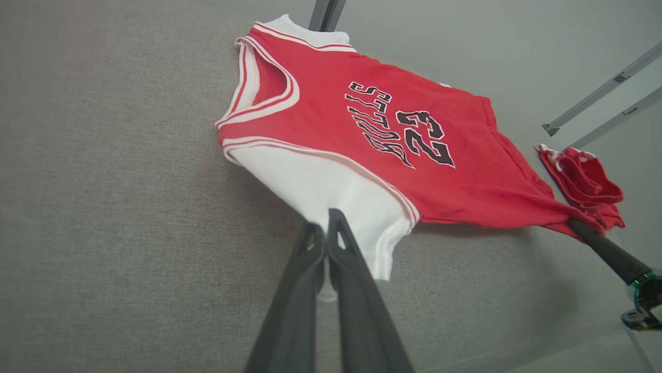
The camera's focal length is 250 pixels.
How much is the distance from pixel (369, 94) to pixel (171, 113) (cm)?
Pixel (369, 94) and pixel (171, 113) sit about 23.9 cm from each other.
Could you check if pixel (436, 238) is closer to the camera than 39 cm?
yes
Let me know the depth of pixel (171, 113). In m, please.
Along the camera's viewing axis, pixel (171, 113) is 0.231 m out.
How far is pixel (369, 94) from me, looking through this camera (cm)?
The estimated depth of pixel (369, 94) from the camera is 34.7 cm.
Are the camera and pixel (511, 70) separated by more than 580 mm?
yes
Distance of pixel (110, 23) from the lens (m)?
Relative to the camera, pixel (110, 23) sits at a depth of 0.270 m.
